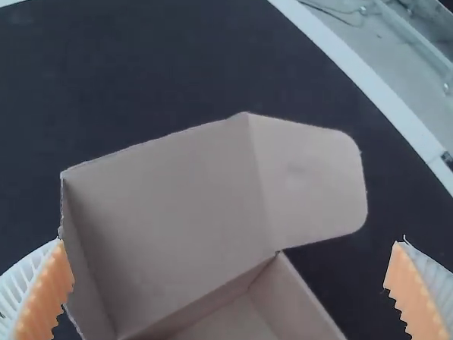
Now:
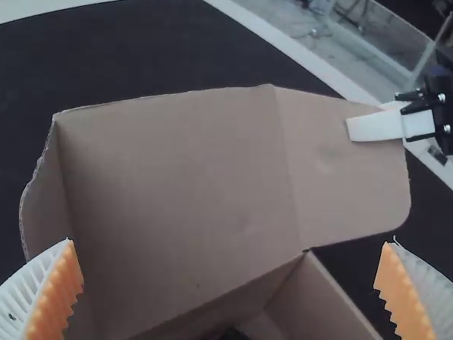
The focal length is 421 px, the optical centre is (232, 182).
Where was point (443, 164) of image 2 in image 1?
out of view
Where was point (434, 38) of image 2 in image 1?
out of view
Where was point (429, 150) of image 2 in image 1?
[442, 156]
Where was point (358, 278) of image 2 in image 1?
[338, 273]
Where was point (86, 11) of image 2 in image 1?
out of view
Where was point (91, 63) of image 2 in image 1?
[128, 44]
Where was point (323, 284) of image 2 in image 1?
[290, 281]
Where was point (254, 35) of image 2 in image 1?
[289, 23]
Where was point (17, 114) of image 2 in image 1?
[55, 93]
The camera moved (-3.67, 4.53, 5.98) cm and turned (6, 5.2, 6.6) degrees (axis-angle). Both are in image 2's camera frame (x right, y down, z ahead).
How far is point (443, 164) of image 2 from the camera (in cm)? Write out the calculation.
In image 1: out of view, so can't triangulate
Estimated depth ~ 71.8 cm
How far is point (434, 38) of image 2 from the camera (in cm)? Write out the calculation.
In image 1: out of view, so can't triangulate
Estimated depth ~ 273.7 cm
